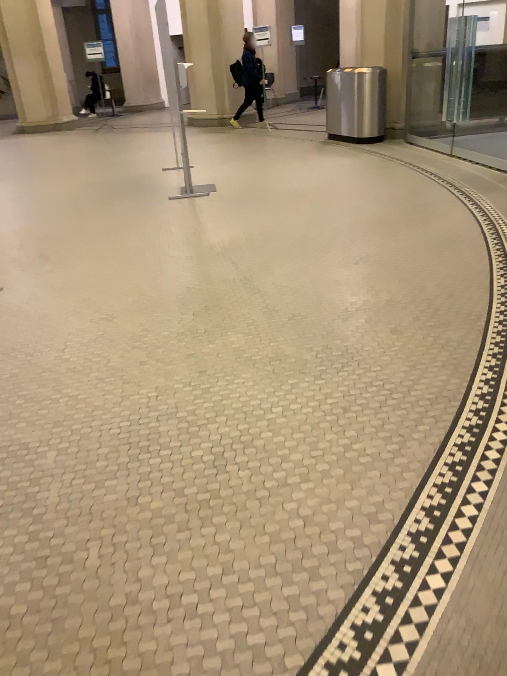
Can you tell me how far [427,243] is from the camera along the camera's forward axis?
4.14 metres

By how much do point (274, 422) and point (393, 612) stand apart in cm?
94

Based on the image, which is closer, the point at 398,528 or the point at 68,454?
the point at 398,528

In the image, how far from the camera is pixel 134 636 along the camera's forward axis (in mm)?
1456

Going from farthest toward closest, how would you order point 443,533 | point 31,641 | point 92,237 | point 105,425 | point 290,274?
point 92,237 > point 290,274 > point 105,425 > point 443,533 > point 31,641

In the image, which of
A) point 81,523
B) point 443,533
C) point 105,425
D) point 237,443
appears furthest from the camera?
point 105,425

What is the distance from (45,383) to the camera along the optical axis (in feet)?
8.89

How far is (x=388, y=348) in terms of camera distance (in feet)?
9.06

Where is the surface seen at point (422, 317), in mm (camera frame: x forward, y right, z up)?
(3043, 924, 75)

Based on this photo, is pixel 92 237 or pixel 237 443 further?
pixel 92 237

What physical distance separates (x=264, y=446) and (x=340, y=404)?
42 cm

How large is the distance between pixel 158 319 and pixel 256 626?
208 cm

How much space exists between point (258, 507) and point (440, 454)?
692mm

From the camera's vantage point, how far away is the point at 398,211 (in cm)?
492

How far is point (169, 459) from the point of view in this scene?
2.11 meters

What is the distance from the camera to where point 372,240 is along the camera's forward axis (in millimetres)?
4305

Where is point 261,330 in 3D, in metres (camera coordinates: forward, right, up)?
(3.06, 0.05, 0.00)

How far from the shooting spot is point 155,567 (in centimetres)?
165

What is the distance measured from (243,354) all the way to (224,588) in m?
1.40

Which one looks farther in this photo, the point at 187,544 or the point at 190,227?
the point at 190,227

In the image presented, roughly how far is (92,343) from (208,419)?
105 cm

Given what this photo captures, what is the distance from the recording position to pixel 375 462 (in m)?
2.01

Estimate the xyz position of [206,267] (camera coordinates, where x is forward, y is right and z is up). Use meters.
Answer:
(4.05, -0.34, 0.46)
